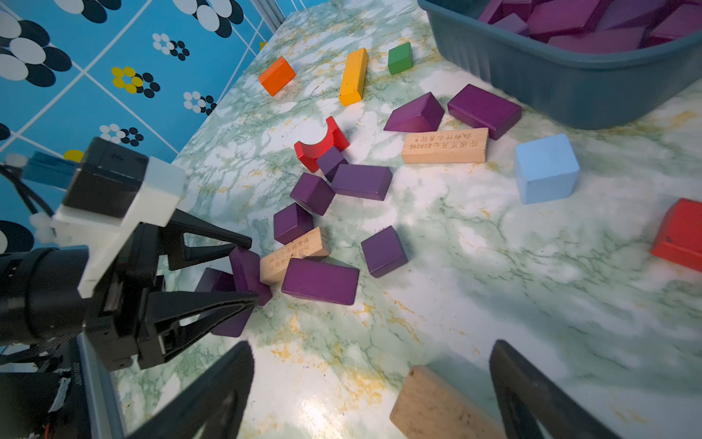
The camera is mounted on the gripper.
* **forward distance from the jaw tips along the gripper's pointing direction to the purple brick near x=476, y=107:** 0.182 m
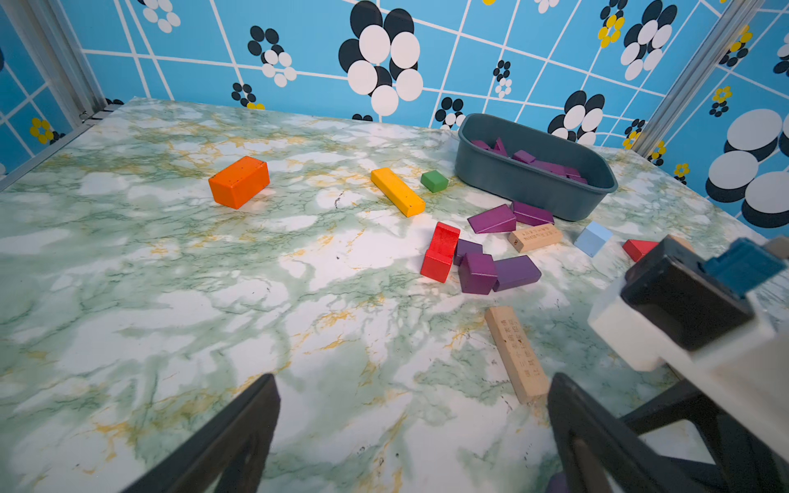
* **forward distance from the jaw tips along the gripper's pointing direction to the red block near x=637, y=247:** 0.273 m
